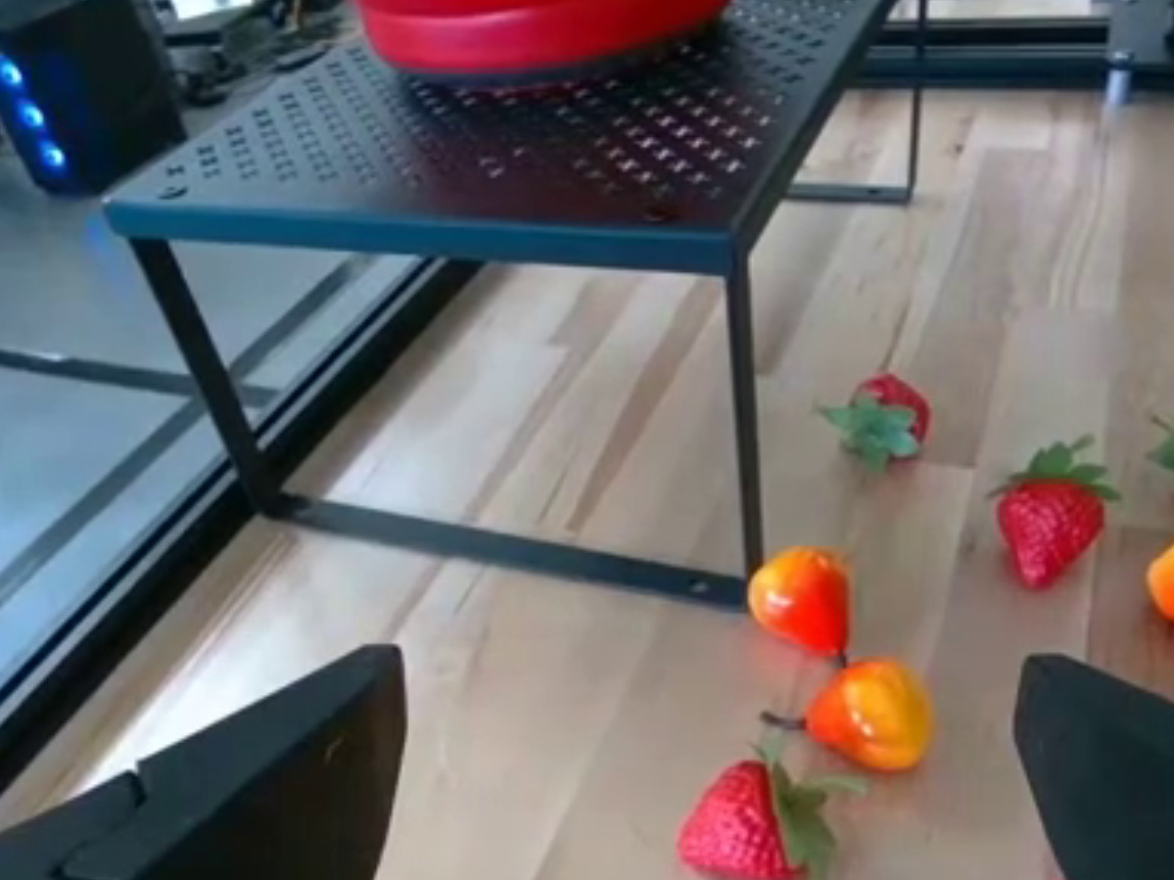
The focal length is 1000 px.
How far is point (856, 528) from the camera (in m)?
0.360
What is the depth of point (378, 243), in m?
0.293
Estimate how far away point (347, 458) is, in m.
0.432
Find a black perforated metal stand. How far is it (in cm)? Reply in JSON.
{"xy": [620, 170], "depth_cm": 28.7}
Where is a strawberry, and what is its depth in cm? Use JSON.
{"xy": [1049, 498], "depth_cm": 32.2}
